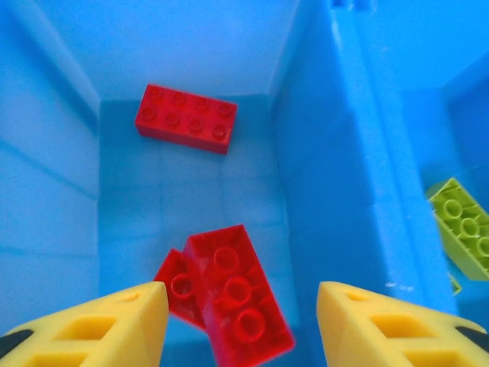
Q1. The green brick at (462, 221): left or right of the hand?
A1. My answer: right.

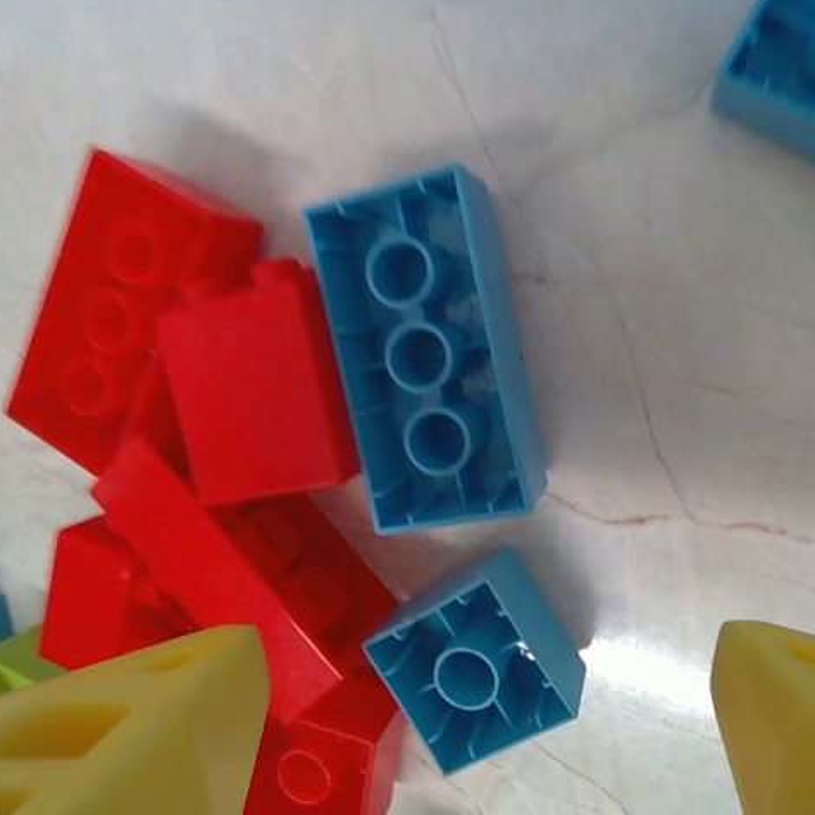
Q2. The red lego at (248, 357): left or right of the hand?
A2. My answer: left.

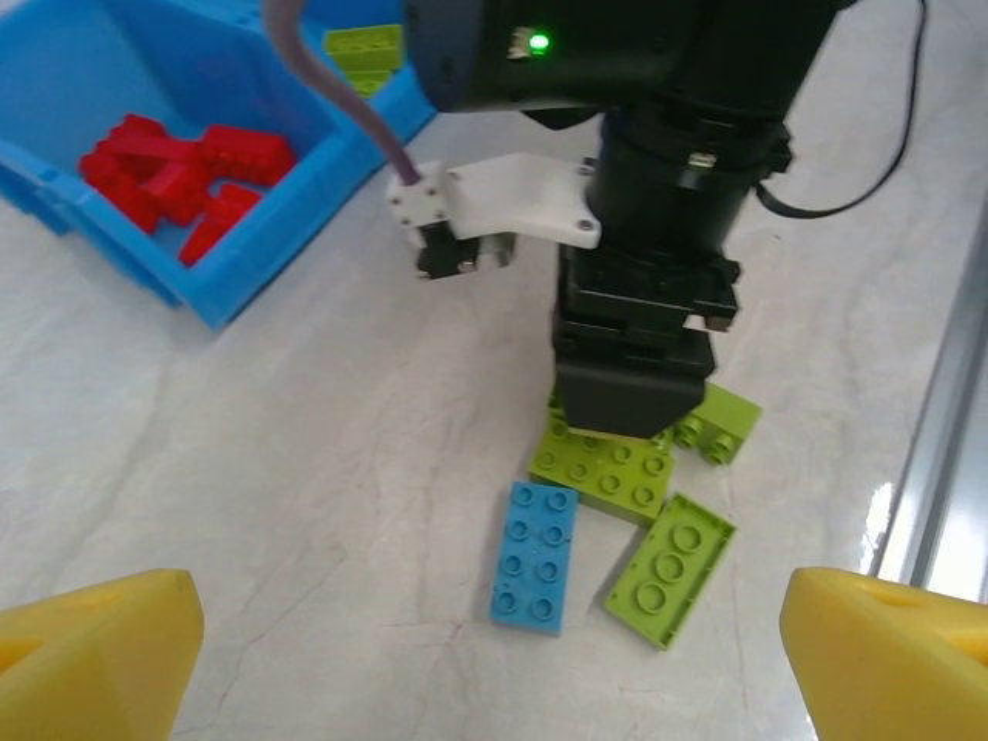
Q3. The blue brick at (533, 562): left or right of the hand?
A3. My answer: right.

